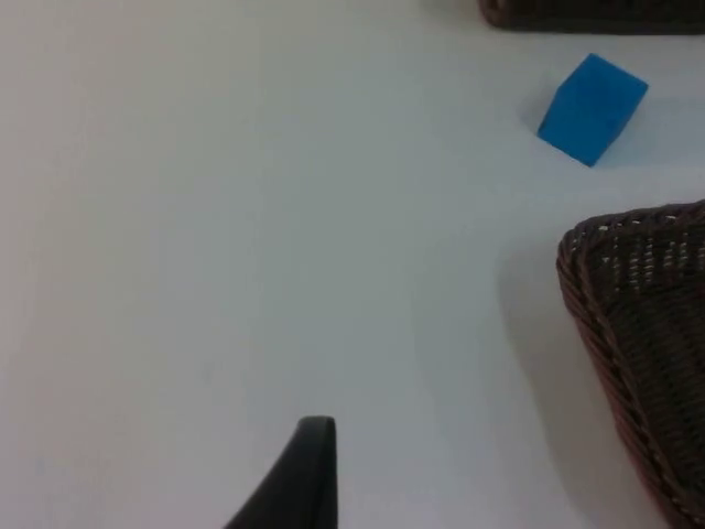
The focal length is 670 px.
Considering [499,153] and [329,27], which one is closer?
[499,153]

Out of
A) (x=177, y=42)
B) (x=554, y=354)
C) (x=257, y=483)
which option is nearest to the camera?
(x=257, y=483)

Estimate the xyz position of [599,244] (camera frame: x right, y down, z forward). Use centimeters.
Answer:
(14.4, -1.9, 40.3)

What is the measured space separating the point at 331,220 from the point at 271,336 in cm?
9.6

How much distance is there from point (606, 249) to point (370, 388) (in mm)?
165

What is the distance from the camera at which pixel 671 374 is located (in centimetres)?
41.6

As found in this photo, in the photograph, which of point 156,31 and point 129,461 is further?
point 156,31

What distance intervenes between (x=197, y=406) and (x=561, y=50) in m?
0.41

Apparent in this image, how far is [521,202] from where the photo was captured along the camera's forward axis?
487 mm

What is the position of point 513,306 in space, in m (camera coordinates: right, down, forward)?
(0.103, 0.020, 0.444)

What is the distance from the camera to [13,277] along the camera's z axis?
1.407ft

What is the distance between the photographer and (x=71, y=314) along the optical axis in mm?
419

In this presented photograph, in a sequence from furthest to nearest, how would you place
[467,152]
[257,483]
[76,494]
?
1. [467,152]
2. [76,494]
3. [257,483]

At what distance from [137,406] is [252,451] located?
0.238 ft

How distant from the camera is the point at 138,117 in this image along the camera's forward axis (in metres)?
0.50

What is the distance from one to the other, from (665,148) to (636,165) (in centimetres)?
3.3

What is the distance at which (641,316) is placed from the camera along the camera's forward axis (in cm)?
43.2

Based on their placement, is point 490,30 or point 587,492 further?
point 490,30

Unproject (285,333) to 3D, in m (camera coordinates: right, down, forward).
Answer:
(-0.044, 0.036, 0.423)

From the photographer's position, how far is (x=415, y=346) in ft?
1.39

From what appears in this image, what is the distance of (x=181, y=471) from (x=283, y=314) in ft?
0.36

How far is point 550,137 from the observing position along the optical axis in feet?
1.68

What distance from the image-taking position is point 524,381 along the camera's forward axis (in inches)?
16.48
